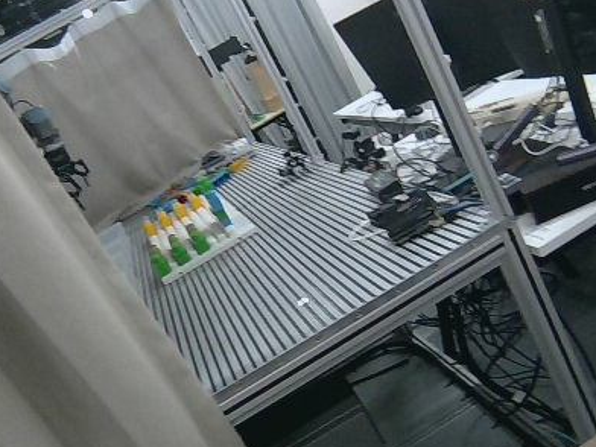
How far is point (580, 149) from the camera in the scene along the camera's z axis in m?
1.448

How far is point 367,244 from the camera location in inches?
55.29

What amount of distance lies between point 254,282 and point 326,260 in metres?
0.178

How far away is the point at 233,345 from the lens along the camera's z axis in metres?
1.269

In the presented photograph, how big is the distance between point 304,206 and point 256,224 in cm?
15.6

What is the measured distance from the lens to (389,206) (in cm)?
144.4

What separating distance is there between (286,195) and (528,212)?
768 mm

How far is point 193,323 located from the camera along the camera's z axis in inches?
57.77

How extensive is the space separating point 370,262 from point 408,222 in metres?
0.122

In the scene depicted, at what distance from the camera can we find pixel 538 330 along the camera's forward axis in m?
1.249

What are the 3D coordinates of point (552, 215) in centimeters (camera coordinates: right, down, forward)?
(50.3, -1.6, 140.8)

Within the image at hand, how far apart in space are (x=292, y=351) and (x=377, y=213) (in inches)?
17.03

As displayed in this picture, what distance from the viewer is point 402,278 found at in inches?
46.54

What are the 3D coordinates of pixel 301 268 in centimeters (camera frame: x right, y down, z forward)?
(0.8, 9.3, 145.3)

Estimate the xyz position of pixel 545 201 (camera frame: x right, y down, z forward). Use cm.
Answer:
(48.5, -4.2, 140.1)

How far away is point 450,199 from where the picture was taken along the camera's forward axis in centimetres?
140.2

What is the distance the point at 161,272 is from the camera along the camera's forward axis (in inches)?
71.76
